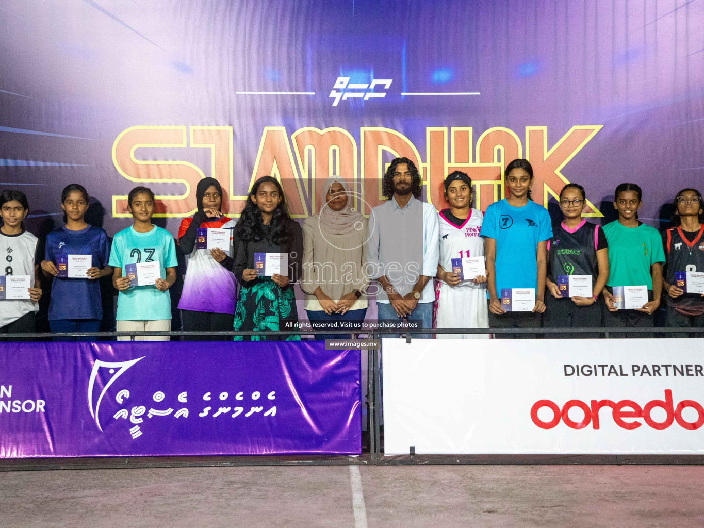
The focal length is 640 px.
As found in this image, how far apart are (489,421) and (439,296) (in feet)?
4.79

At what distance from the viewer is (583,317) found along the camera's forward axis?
19.5ft

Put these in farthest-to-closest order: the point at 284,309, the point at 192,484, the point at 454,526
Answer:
1. the point at 284,309
2. the point at 192,484
3. the point at 454,526

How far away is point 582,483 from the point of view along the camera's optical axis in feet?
14.6

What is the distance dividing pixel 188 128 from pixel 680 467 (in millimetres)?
5343

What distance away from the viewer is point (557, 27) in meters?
6.52

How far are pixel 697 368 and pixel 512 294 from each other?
158 cm

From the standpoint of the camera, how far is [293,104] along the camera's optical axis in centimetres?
653

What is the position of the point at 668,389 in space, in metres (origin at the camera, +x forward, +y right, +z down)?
(4.90, 2.42, 0.96)

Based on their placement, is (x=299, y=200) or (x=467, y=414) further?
(x=299, y=200)

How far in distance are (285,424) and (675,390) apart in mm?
3008

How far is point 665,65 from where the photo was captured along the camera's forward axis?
6.59 m

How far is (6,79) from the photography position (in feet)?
21.0

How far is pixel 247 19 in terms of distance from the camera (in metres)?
6.46

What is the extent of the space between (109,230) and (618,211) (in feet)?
16.9

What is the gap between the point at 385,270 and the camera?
19.5 ft

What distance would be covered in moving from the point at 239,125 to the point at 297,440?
3284 mm

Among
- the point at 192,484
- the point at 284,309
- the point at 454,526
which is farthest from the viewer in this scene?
the point at 284,309

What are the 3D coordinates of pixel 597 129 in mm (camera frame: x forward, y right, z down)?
(6577, 2525, -1382)

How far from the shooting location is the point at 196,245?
6.05 metres

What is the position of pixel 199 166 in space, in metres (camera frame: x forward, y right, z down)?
(6.55, -1.56, -1.00)

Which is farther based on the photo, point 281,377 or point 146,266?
point 146,266

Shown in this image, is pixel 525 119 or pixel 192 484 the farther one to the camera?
pixel 525 119
